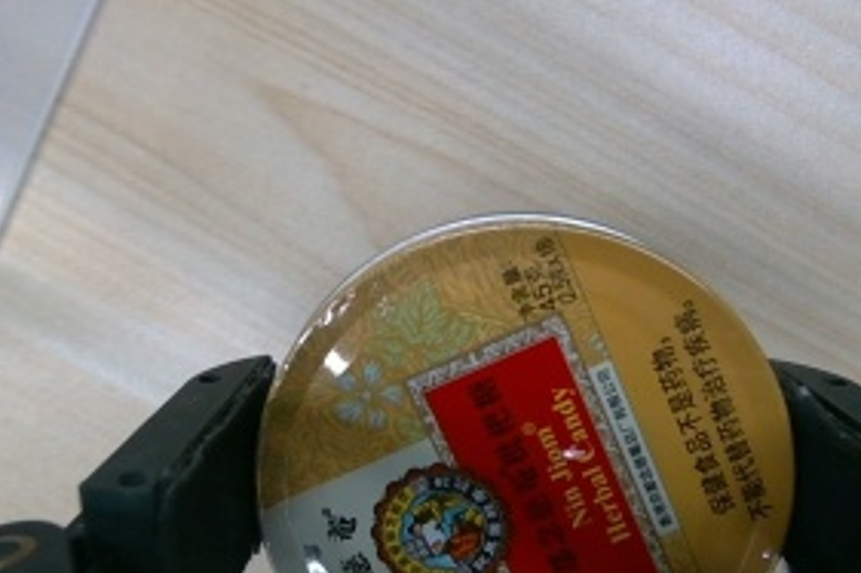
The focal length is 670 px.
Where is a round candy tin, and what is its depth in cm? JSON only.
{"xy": [525, 470], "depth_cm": 7.4}
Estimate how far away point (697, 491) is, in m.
0.074
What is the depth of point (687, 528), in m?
0.075
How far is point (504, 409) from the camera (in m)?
0.073
